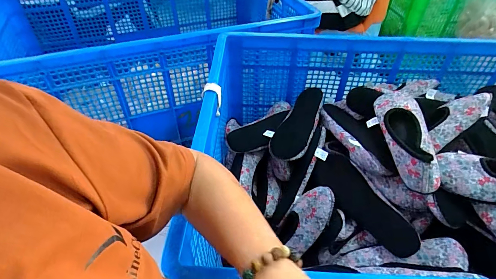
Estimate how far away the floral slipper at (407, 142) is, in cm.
62.2
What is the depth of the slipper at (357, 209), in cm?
65.8
